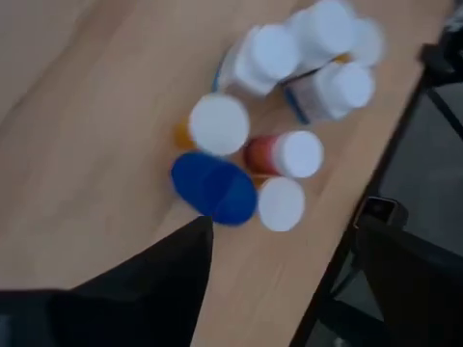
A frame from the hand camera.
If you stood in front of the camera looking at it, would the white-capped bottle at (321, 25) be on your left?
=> yes
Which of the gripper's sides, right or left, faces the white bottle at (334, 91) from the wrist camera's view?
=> right
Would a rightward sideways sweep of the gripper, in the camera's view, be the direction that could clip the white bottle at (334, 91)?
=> yes
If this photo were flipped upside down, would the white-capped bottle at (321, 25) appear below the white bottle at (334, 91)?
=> yes
